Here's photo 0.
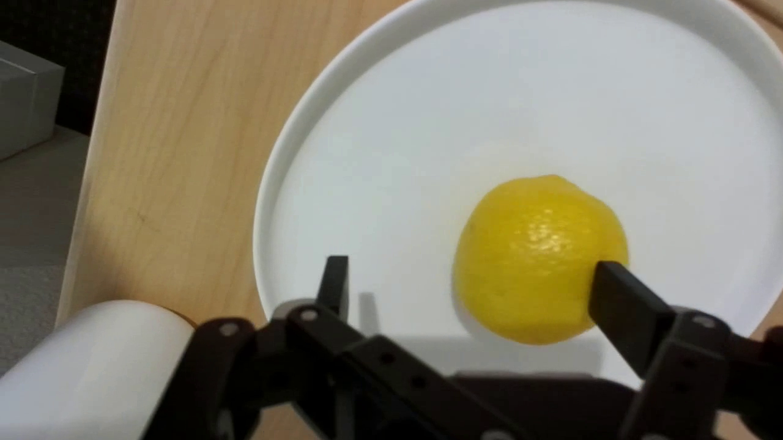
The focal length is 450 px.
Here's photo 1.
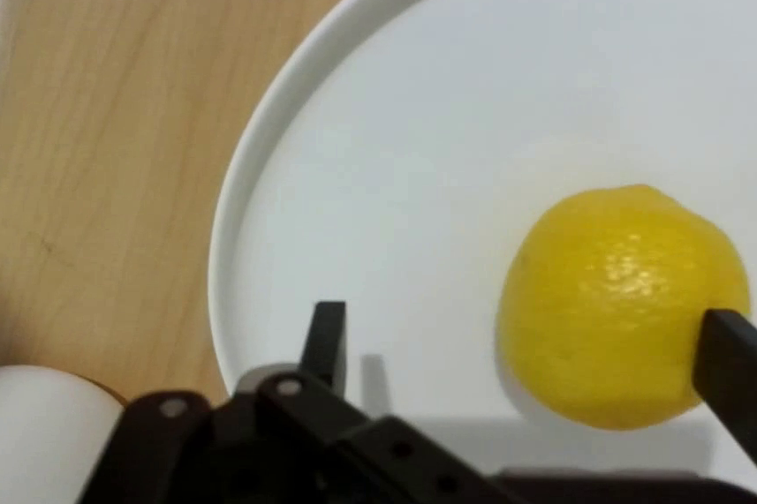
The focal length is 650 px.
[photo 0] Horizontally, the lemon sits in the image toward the right.
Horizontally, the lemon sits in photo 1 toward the right.
